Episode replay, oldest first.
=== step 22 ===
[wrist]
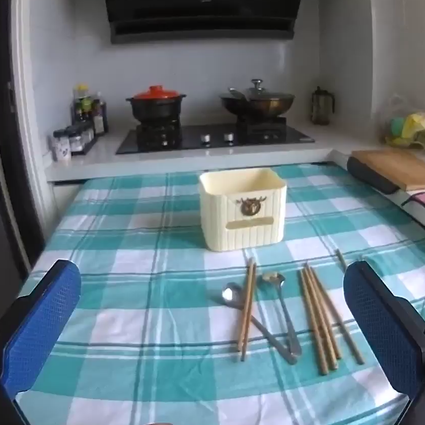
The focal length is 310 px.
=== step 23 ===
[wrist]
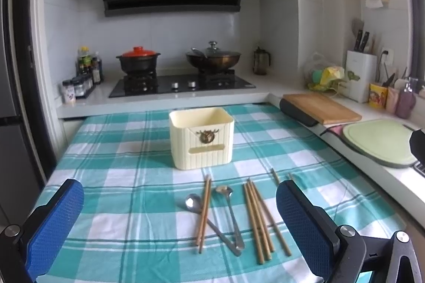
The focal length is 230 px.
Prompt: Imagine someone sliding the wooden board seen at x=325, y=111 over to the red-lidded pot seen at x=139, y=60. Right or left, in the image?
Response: left

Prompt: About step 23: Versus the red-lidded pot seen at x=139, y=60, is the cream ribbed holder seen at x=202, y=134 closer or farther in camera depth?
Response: closer

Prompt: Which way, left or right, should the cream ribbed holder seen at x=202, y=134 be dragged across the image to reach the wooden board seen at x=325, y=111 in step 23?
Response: right

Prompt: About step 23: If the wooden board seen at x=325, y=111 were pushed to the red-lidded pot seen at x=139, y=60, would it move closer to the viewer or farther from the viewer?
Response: farther

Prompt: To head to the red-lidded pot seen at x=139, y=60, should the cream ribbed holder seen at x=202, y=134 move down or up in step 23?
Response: up

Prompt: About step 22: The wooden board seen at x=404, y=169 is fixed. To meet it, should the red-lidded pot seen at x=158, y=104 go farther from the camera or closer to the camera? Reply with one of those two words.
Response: closer

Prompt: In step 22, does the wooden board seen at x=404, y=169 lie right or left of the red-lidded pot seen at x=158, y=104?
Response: right

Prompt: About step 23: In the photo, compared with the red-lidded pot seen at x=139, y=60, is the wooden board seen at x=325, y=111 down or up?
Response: down

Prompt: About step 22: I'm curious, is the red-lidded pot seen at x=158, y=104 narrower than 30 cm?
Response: yes

